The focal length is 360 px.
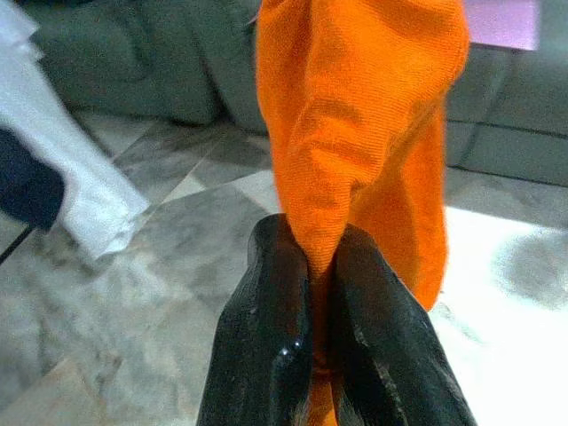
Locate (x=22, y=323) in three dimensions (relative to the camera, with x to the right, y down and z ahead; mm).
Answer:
(-646, 272, 870)

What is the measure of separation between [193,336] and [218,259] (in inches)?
7.65

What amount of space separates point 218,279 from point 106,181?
1.105ft

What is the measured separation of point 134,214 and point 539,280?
94.2cm

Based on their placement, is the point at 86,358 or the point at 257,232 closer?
the point at 257,232

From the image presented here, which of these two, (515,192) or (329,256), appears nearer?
(329,256)

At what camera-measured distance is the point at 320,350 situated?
7.5 cm

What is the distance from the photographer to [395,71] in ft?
0.26

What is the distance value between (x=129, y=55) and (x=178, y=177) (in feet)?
1.20

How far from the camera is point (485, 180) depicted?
97.9 centimetres

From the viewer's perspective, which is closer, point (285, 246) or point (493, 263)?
point (285, 246)

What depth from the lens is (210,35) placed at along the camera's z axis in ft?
2.92

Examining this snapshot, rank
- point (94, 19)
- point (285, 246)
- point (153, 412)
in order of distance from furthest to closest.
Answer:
point (94, 19)
point (153, 412)
point (285, 246)

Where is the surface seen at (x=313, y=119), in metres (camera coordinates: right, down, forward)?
(0.006, -0.020, 0.076)

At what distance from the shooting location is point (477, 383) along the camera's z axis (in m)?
0.69

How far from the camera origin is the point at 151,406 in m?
0.73

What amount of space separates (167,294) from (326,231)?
2.869ft

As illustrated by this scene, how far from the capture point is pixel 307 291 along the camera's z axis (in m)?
0.06

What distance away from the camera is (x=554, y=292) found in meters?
0.78

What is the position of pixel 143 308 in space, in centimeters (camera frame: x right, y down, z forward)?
(-34.3, 23.1, 85.6)

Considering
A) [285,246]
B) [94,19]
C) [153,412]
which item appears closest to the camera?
[285,246]

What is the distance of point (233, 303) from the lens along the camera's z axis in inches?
2.47

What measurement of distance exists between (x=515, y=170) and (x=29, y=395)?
4.230 feet
